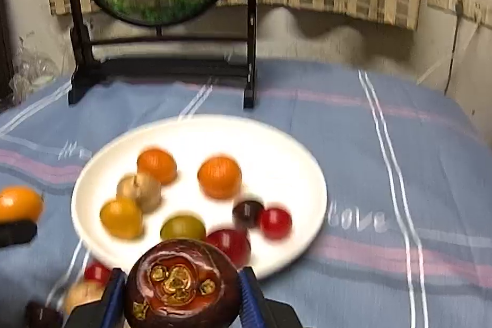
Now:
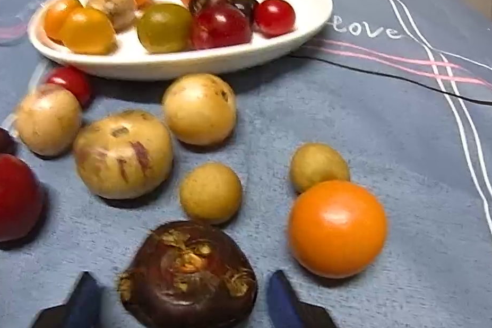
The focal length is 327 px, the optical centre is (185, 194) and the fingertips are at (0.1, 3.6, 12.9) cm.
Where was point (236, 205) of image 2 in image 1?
out of view
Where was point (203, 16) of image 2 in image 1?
[213, 235]
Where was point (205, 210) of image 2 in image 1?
out of view
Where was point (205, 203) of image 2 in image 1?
out of view
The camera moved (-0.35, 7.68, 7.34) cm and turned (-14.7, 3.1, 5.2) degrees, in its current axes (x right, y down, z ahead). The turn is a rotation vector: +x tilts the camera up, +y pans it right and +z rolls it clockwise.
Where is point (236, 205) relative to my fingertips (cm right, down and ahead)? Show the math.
Match in image 1: out of view, so can't triangulate
Depth by eye ≈ 13.4 cm
Right of the camera = (x − centre x) × depth ÷ focal length = (236 − 185) × 13.4 ÷ 327 = 2.1 cm
Down from the camera = (y − centre y) × depth ÷ focal length = (205 − 194) × 13.4 ÷ 327 = 0.5 cm
From the fingertips = (right, down, depth) − fingertips = (2.1, 0.5, 13.4) − (0.1, 3.6, 12.9) = (2.0, -3.1, 0.5) cm
Between the fingers? no
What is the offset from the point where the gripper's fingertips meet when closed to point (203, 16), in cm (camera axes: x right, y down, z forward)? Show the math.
Match in image 1: (213, 235)
Lens distortion: too large to triangulate
Depth by eye ≈ 18.4 cm
Right of the camera ≈ 1.2 cm
Down from the camera ≈ -11.2 cm
From the fingertips = (right, down, depth) − fingertips = (1.2, -11.2, 18.4) − (0.1, 3.6, 12.9) = (1.1, -14.8, 5.5) cm
Between the fingers? no
